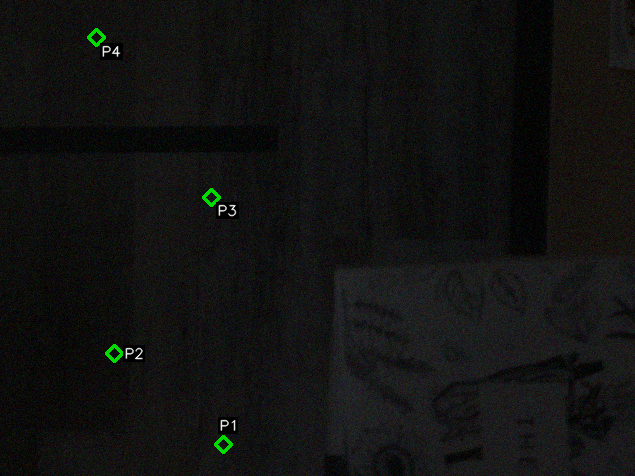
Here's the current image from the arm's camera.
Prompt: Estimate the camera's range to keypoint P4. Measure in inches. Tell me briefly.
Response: Estimated at 17.0 in.

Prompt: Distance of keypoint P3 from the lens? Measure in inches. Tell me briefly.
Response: 16.9 in.

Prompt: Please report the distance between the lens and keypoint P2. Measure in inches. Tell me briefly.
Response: Depth: 16.9 in.

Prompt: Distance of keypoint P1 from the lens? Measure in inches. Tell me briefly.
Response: Roughly 16.8 in from the viewpoint.

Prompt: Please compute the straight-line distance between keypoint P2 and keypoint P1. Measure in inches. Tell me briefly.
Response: My estimate is 4.0 in.

